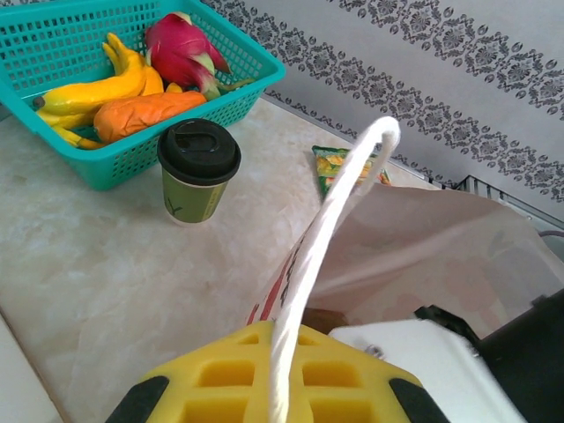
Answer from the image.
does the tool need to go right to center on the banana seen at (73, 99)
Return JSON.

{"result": false}

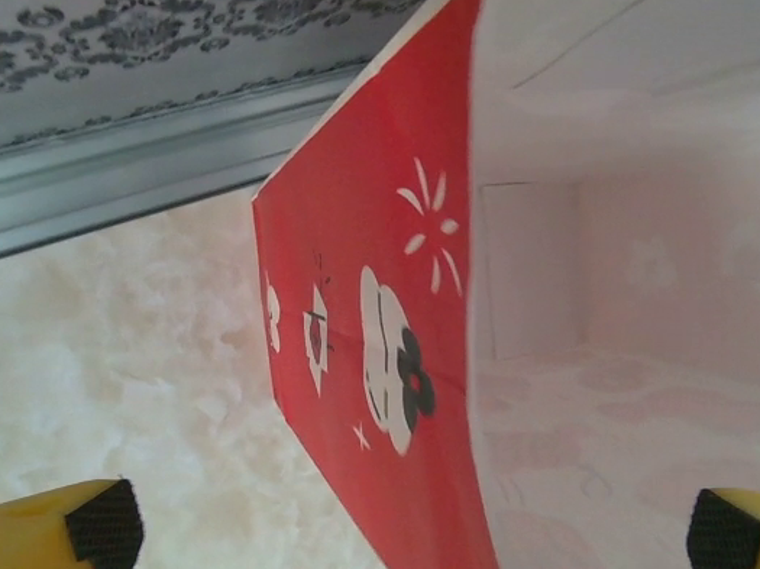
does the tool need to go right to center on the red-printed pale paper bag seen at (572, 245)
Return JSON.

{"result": true}

